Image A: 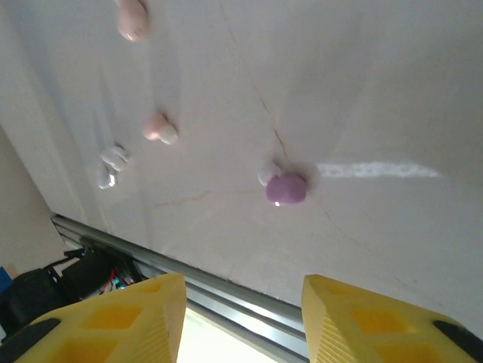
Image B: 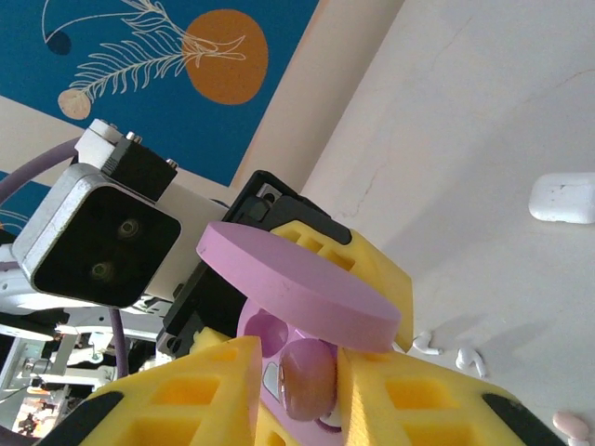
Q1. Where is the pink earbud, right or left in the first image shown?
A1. left

